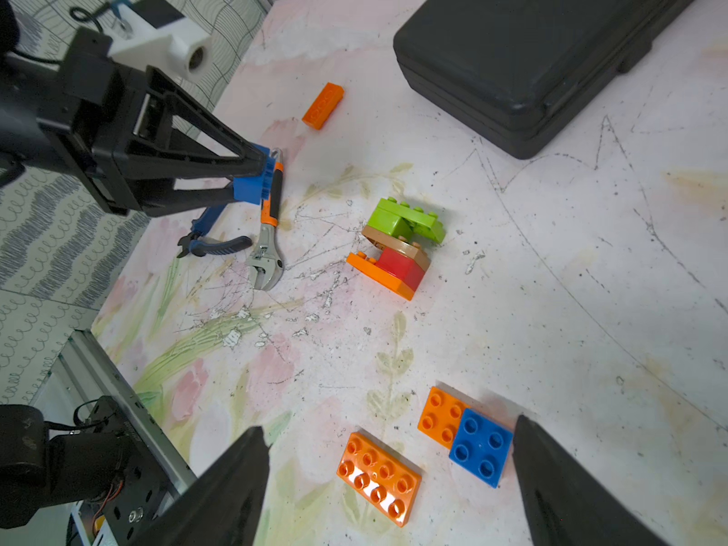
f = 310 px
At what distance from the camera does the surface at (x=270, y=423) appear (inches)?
12.3 in
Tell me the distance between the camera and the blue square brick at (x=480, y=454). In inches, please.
7.4 in
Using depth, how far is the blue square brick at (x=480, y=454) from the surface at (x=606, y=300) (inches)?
5.2 in
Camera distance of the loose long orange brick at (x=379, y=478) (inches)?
9.2 in
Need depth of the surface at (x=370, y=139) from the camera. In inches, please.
14.7 in
